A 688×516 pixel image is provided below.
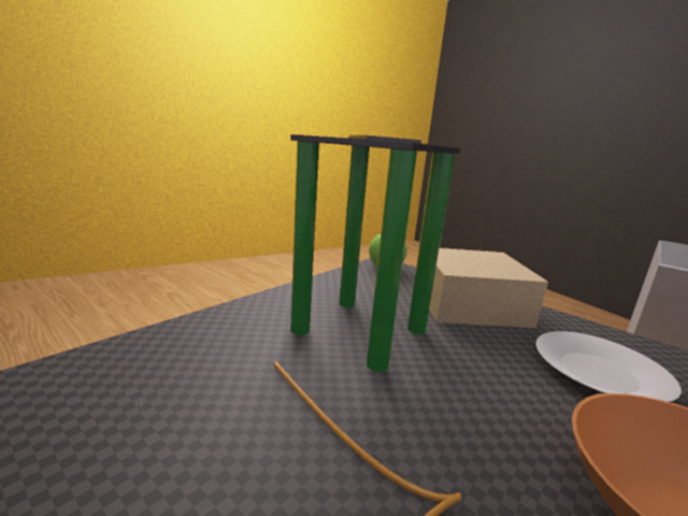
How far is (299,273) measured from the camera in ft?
1.51

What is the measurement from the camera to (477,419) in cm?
35.9

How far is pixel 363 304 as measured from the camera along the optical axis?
0.60m

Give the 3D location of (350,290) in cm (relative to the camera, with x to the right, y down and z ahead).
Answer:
(1.1, 5.3, 57.4)

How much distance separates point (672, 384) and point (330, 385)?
0.40 meters

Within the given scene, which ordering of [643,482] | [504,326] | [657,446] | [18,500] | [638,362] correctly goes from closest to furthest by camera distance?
1. [18,500]
2. [643,482]
3. [657,446]
4. [638,362]
5. [504,326]

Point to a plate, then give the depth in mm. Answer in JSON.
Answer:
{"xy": [606, 366], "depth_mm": 466}

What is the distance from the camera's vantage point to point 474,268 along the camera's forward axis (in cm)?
57.6

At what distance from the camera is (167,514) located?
247mm

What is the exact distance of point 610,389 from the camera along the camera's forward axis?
16.44 inches

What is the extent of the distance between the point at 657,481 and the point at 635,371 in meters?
0.19

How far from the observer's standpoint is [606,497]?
0.25 metres

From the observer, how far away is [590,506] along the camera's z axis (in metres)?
0.28

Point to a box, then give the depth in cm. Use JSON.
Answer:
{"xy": [485, 290], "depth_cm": 54.2}

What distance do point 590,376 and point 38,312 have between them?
260.4 centimetres

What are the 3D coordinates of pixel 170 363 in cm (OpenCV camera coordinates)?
(-19.9, 12.1, 40.7)

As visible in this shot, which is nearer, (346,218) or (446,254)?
(346,218)

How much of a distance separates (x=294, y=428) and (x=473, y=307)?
340 mm

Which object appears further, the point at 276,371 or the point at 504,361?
the point at 504,361
